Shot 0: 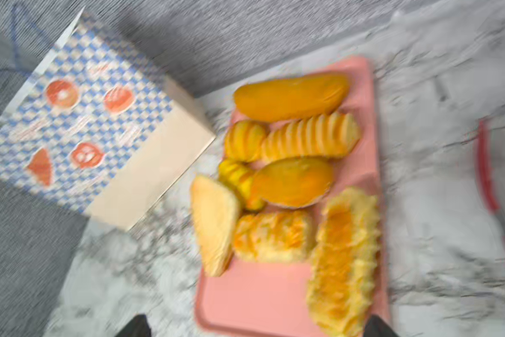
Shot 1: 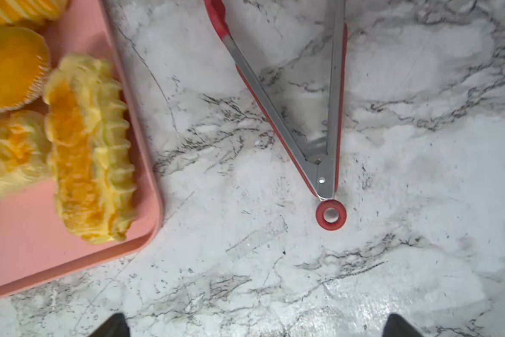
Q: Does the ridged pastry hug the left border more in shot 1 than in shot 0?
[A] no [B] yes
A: B
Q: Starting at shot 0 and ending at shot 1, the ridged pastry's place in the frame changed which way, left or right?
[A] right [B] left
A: B
